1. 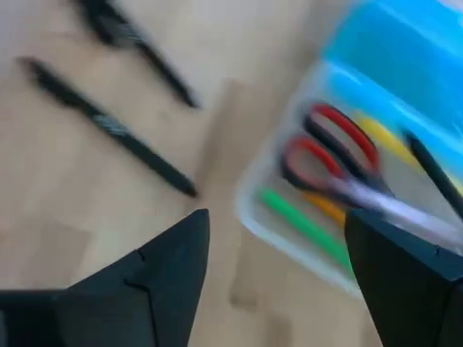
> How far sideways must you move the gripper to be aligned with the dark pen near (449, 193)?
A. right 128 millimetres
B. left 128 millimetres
A
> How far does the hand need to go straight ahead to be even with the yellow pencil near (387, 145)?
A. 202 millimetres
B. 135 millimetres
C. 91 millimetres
B
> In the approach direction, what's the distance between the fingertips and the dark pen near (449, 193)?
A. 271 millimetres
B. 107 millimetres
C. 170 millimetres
B
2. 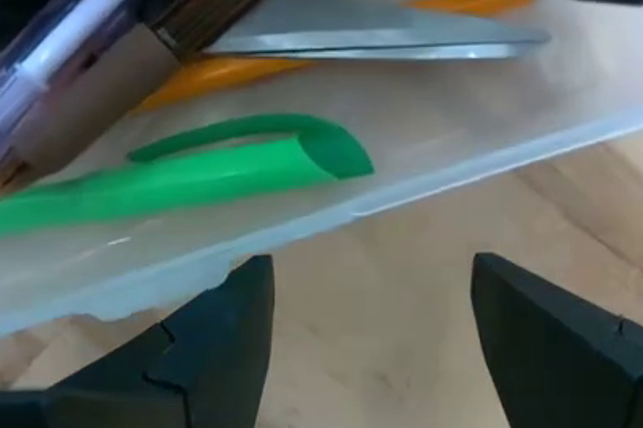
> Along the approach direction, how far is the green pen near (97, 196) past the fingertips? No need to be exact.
14 millimetres
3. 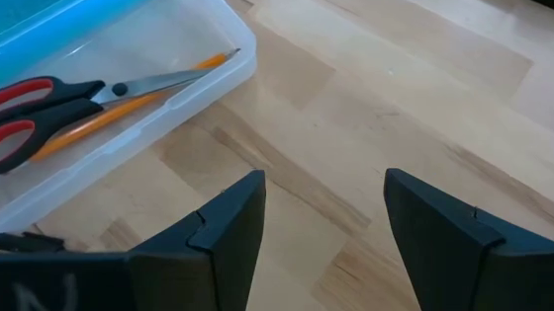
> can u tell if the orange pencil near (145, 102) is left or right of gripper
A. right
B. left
B
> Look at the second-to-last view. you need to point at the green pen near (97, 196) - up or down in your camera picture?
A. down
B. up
B
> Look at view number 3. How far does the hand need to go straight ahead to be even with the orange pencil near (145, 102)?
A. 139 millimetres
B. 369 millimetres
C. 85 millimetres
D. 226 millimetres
A
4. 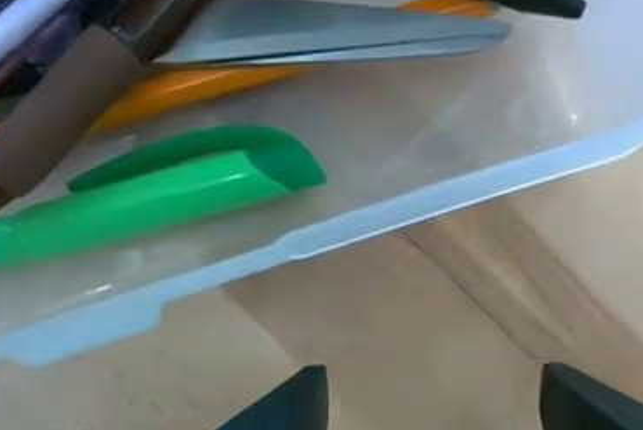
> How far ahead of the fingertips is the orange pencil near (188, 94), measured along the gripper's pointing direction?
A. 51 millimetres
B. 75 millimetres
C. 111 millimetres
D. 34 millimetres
D
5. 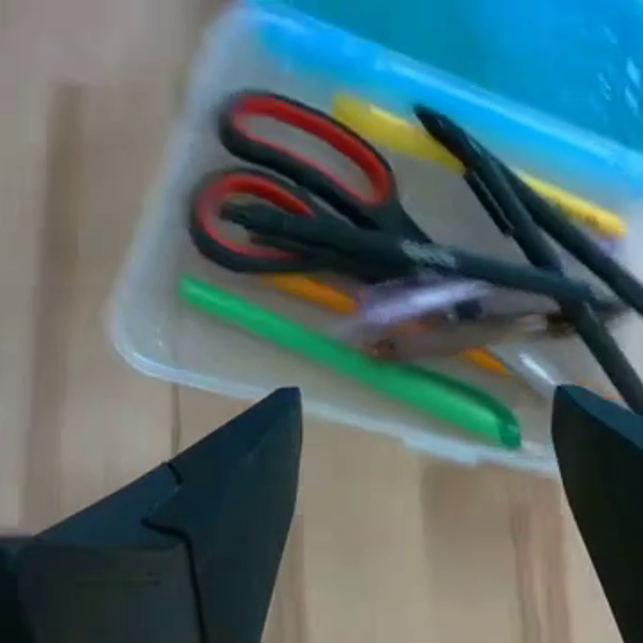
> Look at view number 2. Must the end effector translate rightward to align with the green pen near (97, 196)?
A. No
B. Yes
A
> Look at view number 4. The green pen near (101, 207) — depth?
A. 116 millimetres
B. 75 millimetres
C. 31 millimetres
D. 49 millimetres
A
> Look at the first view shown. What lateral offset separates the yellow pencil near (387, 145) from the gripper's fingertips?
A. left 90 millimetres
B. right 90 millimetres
B
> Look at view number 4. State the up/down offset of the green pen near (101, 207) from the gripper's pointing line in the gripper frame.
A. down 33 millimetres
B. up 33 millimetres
B
